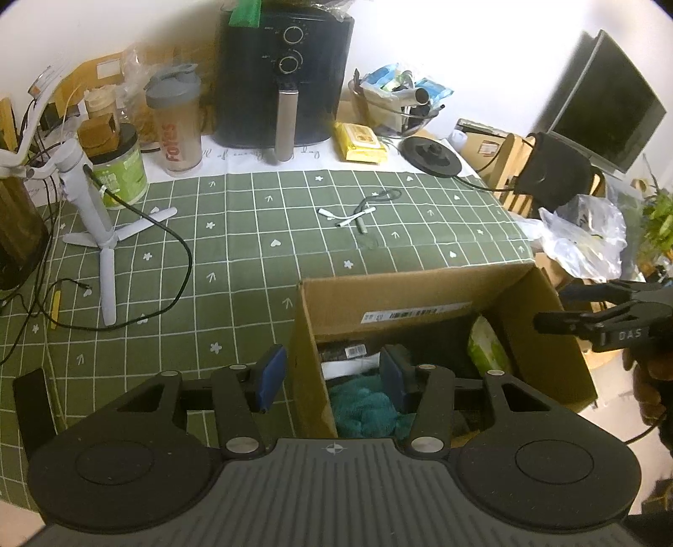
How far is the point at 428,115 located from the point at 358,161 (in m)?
0.21

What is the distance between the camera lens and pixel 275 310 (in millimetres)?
390

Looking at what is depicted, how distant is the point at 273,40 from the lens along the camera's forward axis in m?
0.38

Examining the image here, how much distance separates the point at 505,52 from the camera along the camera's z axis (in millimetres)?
732

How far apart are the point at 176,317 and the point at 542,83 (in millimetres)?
1388

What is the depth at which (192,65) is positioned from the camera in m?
0.35

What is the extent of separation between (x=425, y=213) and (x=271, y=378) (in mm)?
505

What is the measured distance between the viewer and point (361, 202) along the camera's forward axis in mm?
533

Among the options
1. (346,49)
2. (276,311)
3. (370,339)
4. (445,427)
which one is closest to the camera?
(445,427)

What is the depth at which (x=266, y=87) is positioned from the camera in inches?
17.56

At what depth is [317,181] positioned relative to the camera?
54.4 cm

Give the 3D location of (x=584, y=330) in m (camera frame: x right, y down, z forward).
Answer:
(0.184, 0.037, 0.174)

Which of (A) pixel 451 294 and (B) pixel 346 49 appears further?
(B) pixel 346 49

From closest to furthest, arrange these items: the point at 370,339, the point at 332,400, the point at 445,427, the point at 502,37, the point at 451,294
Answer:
the point at 445,427
the point at 332,400
the point at 451,294
the point at 370,339
the point at 502,37

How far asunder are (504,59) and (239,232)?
3.466 ft

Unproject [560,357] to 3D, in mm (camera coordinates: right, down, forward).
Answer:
(238, 81, 259)

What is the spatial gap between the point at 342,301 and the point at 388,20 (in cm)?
85.7

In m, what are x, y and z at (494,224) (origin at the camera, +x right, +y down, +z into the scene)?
(0.333, -0.118, 0.584)

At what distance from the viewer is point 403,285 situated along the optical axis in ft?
0.83

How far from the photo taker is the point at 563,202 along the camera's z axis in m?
0.68

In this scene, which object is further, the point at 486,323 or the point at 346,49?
the point at 346,49

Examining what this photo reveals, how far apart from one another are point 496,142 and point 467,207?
2.326 ft

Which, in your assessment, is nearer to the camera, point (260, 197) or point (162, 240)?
point (162, 240)
